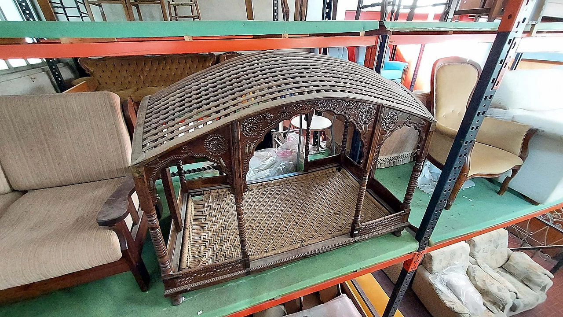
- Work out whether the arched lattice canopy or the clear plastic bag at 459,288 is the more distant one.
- the clear plastic bag
